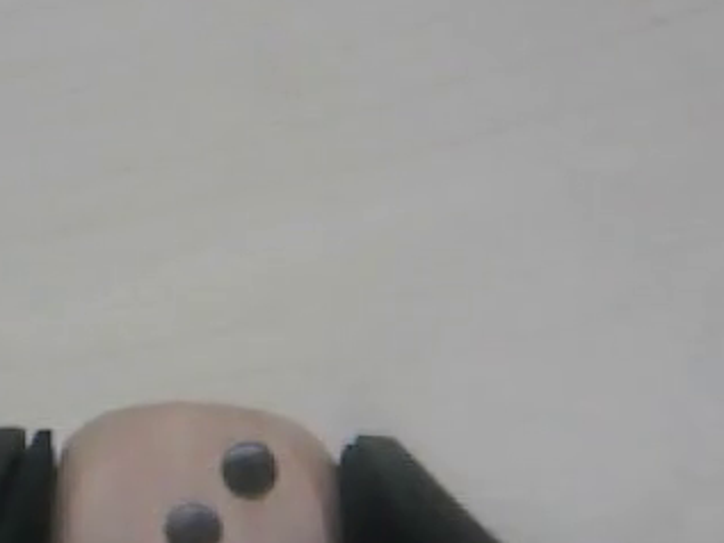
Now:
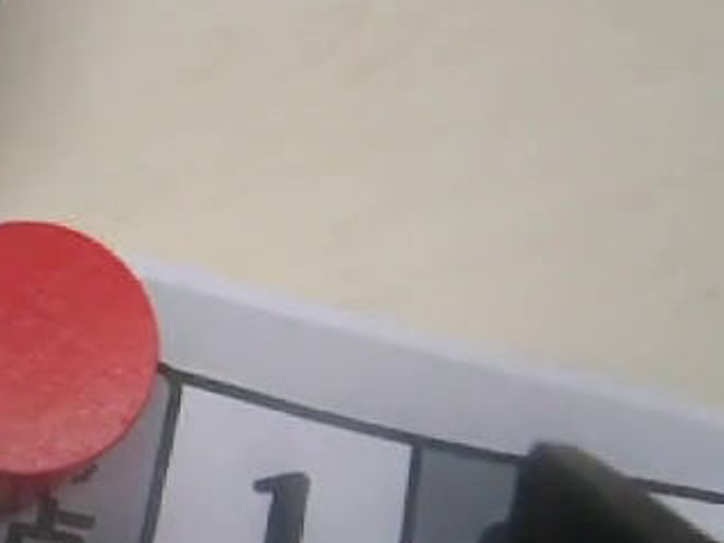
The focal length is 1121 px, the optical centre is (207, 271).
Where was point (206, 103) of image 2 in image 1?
out of view
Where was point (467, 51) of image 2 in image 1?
out of view
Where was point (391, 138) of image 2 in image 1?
out of view
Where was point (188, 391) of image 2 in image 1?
out of view
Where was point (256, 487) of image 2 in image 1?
out of view
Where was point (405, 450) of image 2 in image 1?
out of view
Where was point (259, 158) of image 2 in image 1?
out of view
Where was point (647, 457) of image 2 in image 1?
out of view
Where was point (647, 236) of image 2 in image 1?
out of view
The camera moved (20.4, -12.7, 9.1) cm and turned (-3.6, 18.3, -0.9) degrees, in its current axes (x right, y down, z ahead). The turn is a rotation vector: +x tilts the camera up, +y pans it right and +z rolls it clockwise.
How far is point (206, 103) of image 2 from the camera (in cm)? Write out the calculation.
In image 1: out of view, so can't triangulate
Depth: about 21.9 cm
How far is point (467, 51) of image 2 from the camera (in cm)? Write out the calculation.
In image 1: out of view, so can't triangulate
Depth: about 23.6 cm
